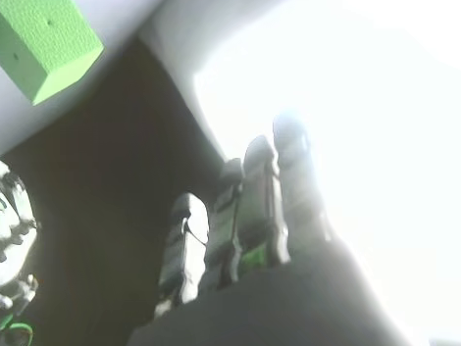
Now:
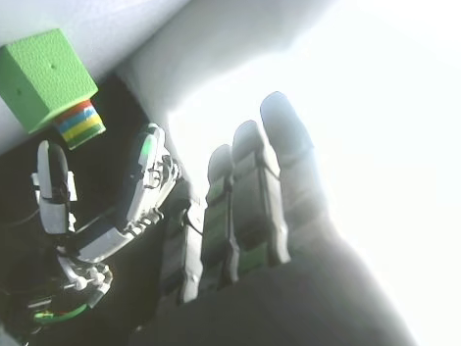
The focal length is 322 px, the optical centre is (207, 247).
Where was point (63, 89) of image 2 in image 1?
[62, 49]
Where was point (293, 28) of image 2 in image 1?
out of view
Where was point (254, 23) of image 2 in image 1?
out of view
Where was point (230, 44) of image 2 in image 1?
out of view
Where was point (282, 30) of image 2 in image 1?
out of view
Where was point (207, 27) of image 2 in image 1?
out of view
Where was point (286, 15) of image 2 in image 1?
out of view
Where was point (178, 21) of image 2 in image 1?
out of view
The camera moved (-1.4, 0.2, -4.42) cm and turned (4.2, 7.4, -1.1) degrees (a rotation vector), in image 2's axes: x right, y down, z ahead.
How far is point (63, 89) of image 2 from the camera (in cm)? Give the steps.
Match in image 1: (62, 49)
Lens distortion: small
Without the rotation = (62, 49) rotated by (-4.2, -7.4, 1.1) degrees = (20, 65)
Shift in x = 20 - 63 = -43 px
Pixels from centre = 20 - 207 = -187 px
Depth = (focal length · move right - pixels from centre · move ahead) / shift = (322 · (-1.4) - (-187) · (-4.42)) / (-43) = (-450.8 - 826.54) / (-43) = -1277.34 / (-43) = 29.7 cm
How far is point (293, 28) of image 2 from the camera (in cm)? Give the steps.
Match in image 1: out of view, so can't triangulate
Depth by eye ≈ 43.2 cm
